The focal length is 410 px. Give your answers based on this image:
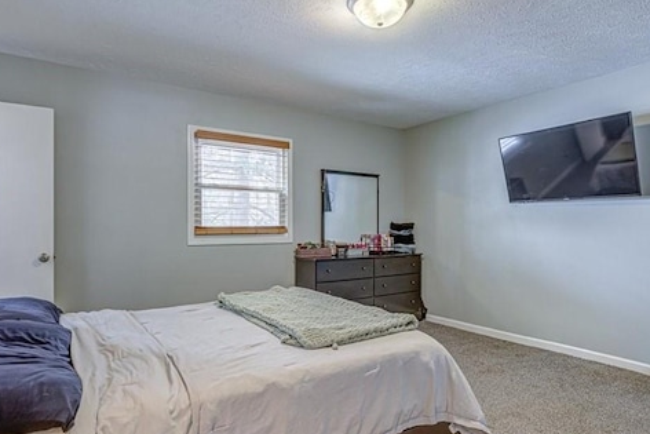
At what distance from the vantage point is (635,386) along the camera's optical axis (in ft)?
9.48

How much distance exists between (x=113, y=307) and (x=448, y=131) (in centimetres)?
392

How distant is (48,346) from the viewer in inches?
66.6

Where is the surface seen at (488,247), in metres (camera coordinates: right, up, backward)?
(1.75, -0.33, -4.39)

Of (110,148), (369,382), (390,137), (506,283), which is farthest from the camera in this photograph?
(390,137)

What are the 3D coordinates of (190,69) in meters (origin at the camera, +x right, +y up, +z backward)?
(-1.07, 1.17, -3.41)

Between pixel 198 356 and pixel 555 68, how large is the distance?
341cm

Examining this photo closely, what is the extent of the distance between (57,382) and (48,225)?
2110 millimetres

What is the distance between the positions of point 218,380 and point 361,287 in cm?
307

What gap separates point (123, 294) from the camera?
3510 mm

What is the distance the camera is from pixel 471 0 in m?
2.39

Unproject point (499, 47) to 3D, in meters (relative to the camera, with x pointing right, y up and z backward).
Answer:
(1.24, 1.20, -3.00)

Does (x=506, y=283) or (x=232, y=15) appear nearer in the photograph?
(x=232, y=15)

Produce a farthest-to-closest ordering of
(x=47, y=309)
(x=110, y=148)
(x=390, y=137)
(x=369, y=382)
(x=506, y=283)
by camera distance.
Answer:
(x=390, y=137)
(x=506, y=283)
(x=110, y=148)
(x=47, y=309)
(x=369, y=382)

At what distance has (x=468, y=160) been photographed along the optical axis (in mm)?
4598

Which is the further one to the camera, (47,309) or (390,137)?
(390,137)

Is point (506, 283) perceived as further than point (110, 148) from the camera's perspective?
Yes

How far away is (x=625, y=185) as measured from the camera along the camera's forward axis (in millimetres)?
3172

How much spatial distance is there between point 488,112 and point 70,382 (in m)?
4.33

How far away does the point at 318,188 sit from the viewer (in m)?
4.64

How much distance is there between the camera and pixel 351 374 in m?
1.60

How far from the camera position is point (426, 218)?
512cm

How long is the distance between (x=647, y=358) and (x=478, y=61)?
2692mm
